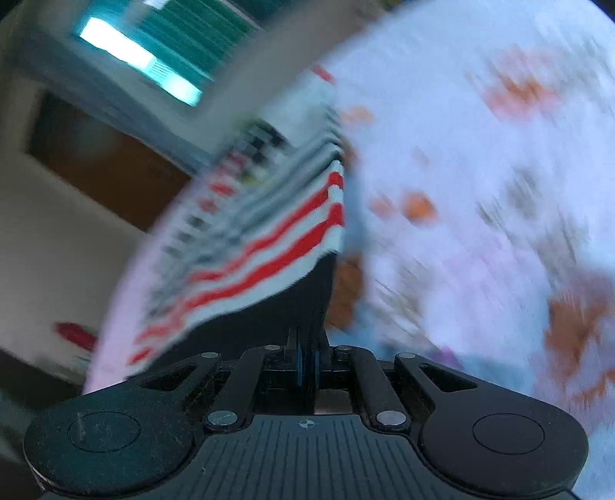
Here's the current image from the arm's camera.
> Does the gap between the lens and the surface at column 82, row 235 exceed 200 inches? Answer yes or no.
No
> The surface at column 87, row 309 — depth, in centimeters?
About 175.5 centimeters
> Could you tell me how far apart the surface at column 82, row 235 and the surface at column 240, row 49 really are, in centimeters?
About 198.5 centimeters
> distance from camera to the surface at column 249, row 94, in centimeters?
About 172.1 centimeters
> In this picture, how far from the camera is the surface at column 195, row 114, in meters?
About 1.766 meters
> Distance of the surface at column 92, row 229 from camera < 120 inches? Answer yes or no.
Yes
